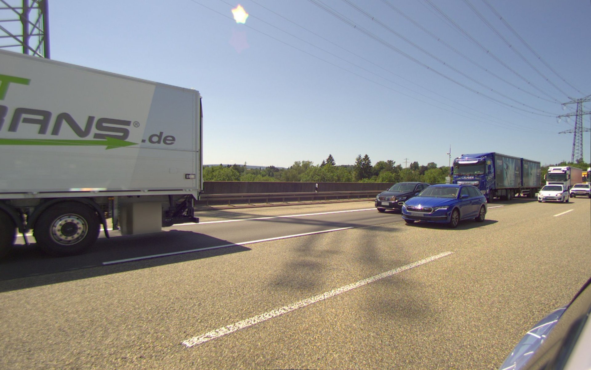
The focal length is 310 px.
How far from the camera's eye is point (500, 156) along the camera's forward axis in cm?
2520

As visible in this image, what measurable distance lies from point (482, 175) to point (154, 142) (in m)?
24.3

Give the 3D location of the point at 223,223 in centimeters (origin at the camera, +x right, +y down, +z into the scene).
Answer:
(-241, 143, 1084)

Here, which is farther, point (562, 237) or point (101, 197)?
point (562, 237)

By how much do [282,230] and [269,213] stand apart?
16.0ft

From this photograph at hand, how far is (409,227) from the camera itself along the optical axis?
10163mm

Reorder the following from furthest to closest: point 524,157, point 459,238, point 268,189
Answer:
point 524,157
point 268,189
point 459,238

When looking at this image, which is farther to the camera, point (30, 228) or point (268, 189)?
point (268, 189)

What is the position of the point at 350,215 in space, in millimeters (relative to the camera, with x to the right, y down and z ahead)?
(2611, 1446, 13443)

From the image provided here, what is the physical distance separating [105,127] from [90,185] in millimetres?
1199

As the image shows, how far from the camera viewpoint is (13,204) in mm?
5822

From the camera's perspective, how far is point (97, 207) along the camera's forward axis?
783 cm

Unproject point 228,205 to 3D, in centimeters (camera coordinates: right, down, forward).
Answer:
(-350, 130, 1700)

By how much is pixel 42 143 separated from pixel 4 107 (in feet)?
2.48

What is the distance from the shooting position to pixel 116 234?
8.47m

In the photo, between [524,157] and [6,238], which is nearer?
[6,238]

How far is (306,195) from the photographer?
20760 mm

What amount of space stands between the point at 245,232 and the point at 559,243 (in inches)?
320

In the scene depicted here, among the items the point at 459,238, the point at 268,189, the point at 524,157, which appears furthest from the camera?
the point at 524,157

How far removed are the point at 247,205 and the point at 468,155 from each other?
18.6 m

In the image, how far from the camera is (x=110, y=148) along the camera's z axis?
643 centimetres

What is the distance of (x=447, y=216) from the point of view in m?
10.0

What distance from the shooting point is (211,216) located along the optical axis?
42.0 feet
